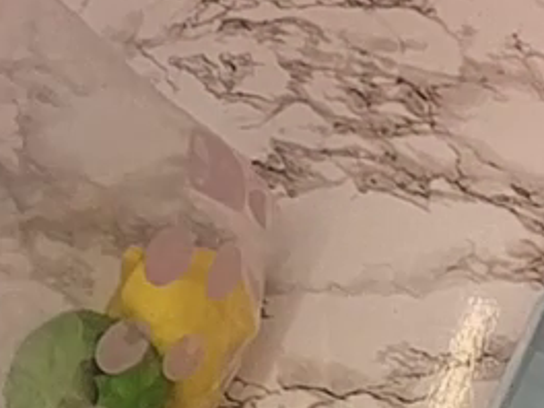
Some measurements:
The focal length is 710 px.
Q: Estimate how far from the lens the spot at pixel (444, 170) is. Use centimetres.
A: The camera is 45.0 cm from the spot at pixel (444, 170).
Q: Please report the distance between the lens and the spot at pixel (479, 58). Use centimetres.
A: Roughly 48.0 cm.
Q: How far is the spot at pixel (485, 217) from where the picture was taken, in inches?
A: The depth is 16.9 in.
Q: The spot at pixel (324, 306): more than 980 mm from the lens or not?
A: No.
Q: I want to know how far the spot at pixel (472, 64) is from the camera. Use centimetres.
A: 47.9 cm from the camera.
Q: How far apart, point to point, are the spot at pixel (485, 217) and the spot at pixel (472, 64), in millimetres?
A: Straight line: 116 mm.
